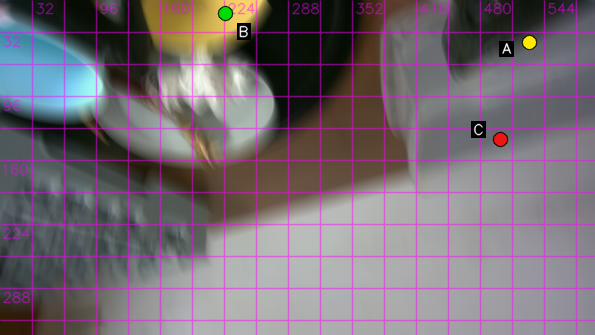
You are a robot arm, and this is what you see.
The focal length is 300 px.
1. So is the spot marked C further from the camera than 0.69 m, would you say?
no
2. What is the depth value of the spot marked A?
About 0.239 m from the camera.
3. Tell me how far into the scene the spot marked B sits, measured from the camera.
The depth is 0.222 m.
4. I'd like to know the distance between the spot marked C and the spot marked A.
About 0.184 m apart.
